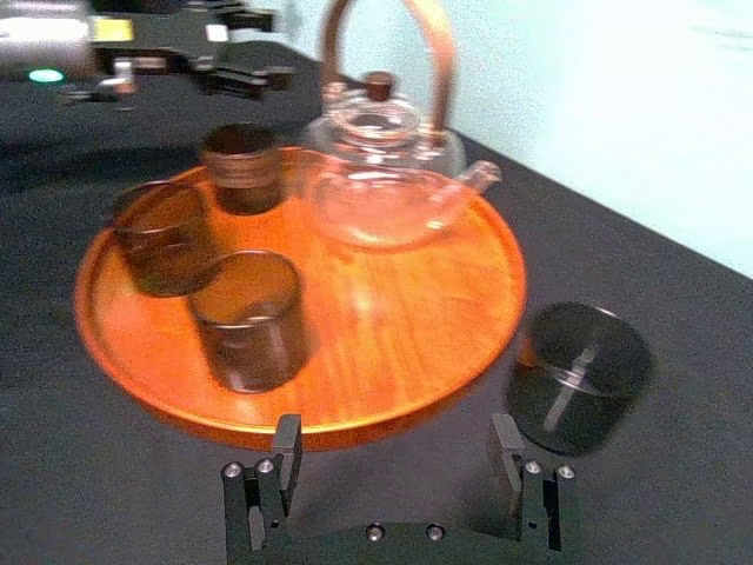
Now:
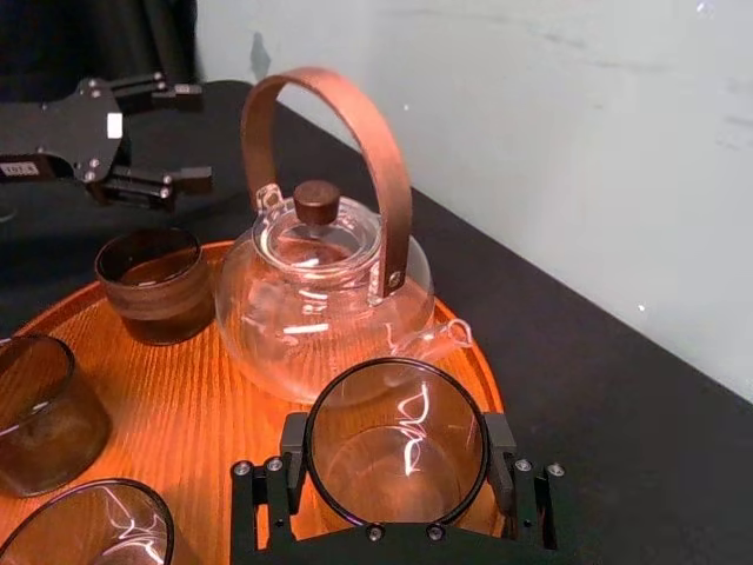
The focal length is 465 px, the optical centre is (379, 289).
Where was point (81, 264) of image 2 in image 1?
[166, 165]
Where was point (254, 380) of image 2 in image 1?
[325, 229]
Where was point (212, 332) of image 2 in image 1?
[287, 206]
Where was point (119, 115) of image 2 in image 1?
[216, 26]
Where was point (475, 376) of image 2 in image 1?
[495, 239]
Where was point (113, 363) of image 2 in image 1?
[207, 225]
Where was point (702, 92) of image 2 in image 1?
[676, 3]
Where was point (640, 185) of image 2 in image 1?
[628, 89]
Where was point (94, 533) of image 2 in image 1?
[224, 301]
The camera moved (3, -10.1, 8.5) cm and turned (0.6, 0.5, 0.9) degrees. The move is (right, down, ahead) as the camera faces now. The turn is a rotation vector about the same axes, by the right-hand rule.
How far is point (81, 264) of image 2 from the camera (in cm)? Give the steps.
In image 1: (166, 165)
Lens distortion: small
Corrected for the turn = (166, 165) rotated by (-0.6, -0.5, -0.9) degrees = (160, 173)
Parallax in y = 173 − 264 = -91 px
Pixels from centre = 173 − 289 = -116 px
Depth = (focal length × move down − pixels from centre × move ahead) ÷ parallax = (465 × (-10.1) − (-116) × 8.5) ÷ (-91) = (-4696.5 − (-986)) ÷ (-91) = -3710.5 ÷ (-91) = 40.8 cm
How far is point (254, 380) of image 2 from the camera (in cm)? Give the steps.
In image 1: (325, 229)
Lens distortion: small
Corrected for the turn = (325, 229) rotated by (-0.6, -0.5, -0.9) degrees = (320, 235)
Parallax in y = 235 − 380 = -145 px
Pixels from centre = 235 − 289 = -54 px
Depth = (focal length × move down − pixels from centre × move ahead) ÷ parallax = (465 × (-10.1) − (-54) × 8.5) ÷ (-145) = (-4696.5 − (-459)) ÷ (-145) = -4237.5 ÷ (-145) = 29.2 cm
